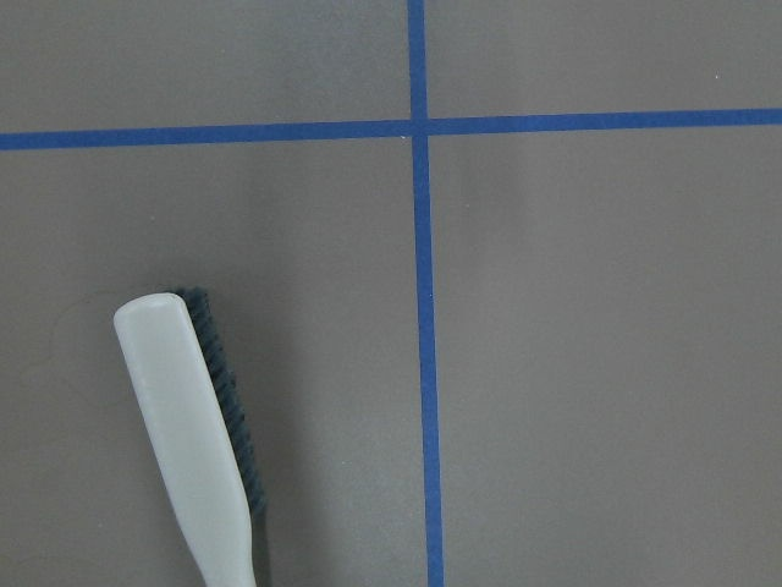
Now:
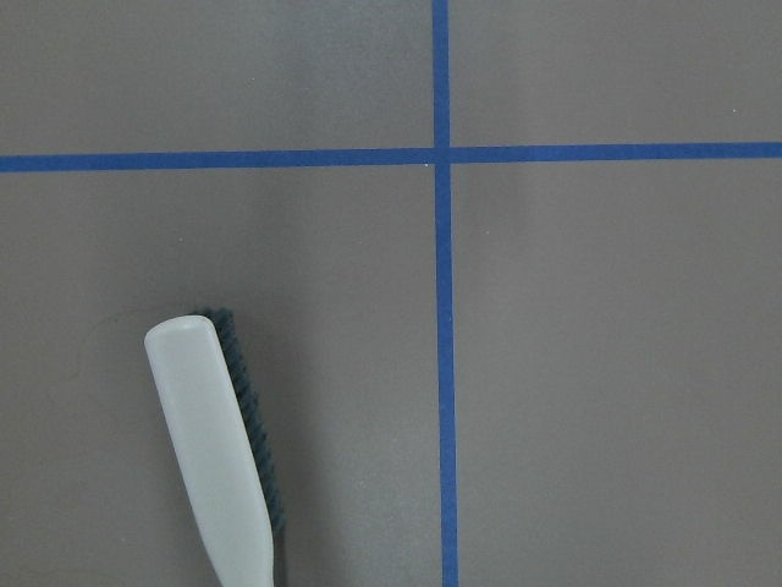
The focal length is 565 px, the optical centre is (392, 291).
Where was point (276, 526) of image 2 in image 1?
[256, 508]
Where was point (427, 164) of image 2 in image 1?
[404, 136]
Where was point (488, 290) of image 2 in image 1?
[468, 265]
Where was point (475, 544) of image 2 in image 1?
[460, 523]
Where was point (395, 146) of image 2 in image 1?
[371, 118]
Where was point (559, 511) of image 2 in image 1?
[543, 488]
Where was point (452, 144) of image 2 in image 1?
[430, 116]
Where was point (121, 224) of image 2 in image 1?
[90, 203]
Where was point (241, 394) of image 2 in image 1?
[216, 374]
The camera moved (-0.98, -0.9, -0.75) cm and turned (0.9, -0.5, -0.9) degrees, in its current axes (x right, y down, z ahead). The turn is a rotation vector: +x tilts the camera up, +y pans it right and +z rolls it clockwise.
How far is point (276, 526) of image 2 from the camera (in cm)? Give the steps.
Same point in image 1: (256, 508)
Lens distortion: small
With the camera's turn undone = (256, 508) rotated by (-0.9, 0.5, 0.9) degrees = (257, 516)
Shift in x = 257 - 276 = -19 px
Pixels from centre = 257 - 392 = -135 px
Depth = (focal length · move right - pixels from centre · move ahead) / shift = (565 · (-0.98) - (-135) · (-0.75)) / (-19) = (-553.7 - 101.25) / (-19) = -654.95 / (-19) = 34.5 cm
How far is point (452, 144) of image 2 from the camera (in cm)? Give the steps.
Same point in image 1: (430, 116)
Lens distortion: small
With the camera's turn undone = (430, 116) rotated by (-0.9, 0.5, 0.9) degrees = (437, 126)
Shift in y = 126 - 144 = -18 px
Pixels from centre = 126 - 291 = -165 px
Depth = (focal length · move down - pixels from centre · move ahead) / shift = (565 · (-0.9) - (-165) · (-0.75)) / (-18) = (-508.5 - 123.75) / (-18) = -632.25 / (-18) = 35.1 cm
